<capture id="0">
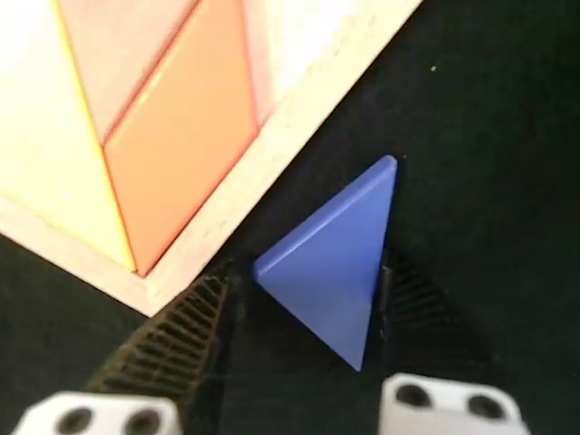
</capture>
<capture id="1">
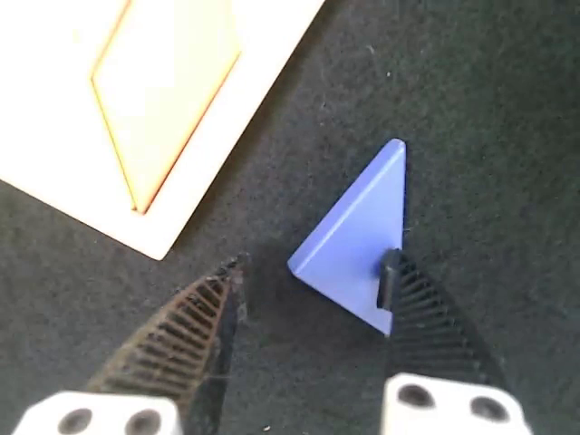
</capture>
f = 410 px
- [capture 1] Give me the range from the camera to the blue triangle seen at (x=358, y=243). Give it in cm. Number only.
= 11.7
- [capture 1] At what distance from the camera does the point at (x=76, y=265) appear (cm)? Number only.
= 12.2
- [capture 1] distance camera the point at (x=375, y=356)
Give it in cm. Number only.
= 14.1
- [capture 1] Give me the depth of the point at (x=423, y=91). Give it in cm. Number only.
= 10.8
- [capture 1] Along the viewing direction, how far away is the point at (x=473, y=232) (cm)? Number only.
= 12.4
